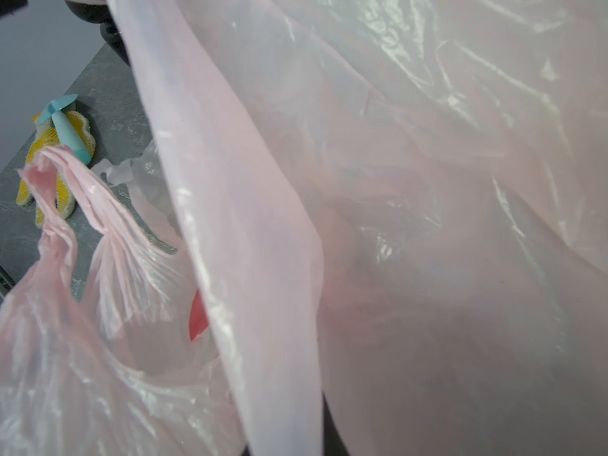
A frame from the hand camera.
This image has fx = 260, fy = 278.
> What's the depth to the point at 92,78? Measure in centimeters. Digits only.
43.7
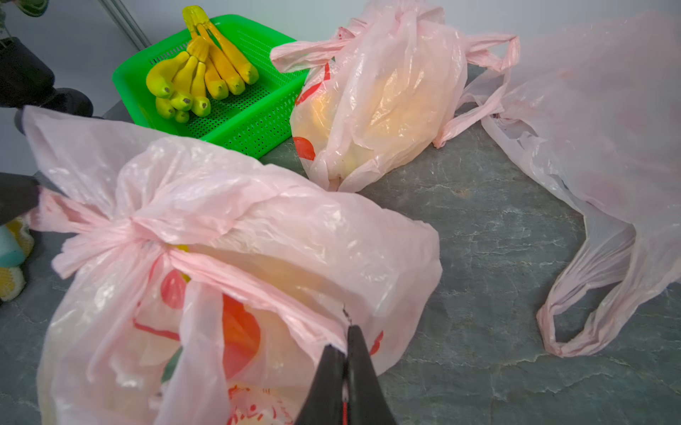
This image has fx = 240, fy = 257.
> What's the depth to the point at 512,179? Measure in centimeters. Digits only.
30.9
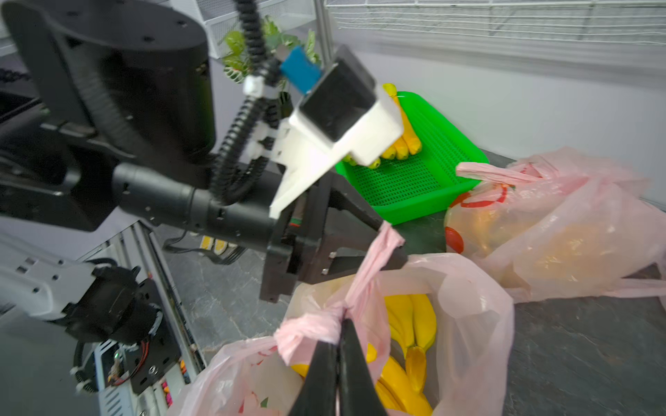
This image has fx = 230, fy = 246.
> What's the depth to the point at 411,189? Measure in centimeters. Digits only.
52.8
